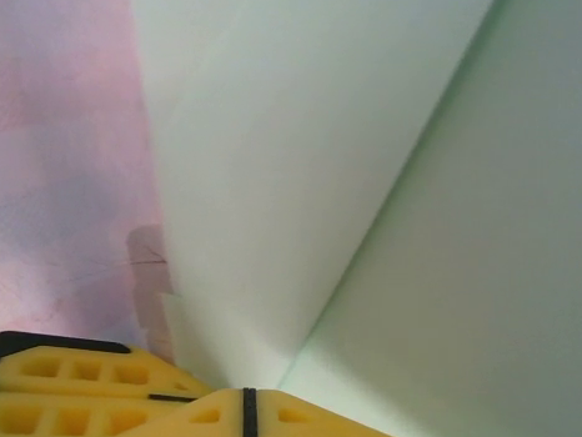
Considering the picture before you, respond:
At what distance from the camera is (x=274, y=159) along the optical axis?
0.311 feet

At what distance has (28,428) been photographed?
10.5 centimetres

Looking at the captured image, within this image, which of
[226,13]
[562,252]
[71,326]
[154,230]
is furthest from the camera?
[71,326]

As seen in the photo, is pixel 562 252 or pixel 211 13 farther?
pixel 211 13

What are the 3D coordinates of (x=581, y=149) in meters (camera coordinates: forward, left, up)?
(0.065, -0.036, 0.009)

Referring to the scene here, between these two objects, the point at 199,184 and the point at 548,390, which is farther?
the point at 199,184

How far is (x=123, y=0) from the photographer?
0.347 feet

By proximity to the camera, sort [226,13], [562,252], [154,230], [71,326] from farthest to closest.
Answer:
[71,326] > [154,230] > [226,13] > [562,252]

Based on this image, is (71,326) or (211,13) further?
(71,326)

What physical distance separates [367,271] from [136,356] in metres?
0.08

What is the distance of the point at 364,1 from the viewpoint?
0.247 feet

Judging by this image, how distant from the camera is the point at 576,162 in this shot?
0.07 m

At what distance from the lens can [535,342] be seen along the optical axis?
76 millimetres

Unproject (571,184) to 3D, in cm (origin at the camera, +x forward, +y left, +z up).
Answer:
(6.7, -3.6, 0.4)

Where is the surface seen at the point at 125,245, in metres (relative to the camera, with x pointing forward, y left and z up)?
(0.137, 0.048, -0.008)

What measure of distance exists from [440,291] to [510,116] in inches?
1.17

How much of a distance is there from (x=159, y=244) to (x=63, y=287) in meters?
0.07

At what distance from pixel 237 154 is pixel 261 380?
0.06 m

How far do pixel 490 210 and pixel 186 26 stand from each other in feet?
0.22

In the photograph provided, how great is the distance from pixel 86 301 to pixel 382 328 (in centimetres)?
11.3

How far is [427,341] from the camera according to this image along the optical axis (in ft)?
0.29

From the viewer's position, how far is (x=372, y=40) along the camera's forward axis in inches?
3.01

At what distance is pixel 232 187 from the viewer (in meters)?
0.10
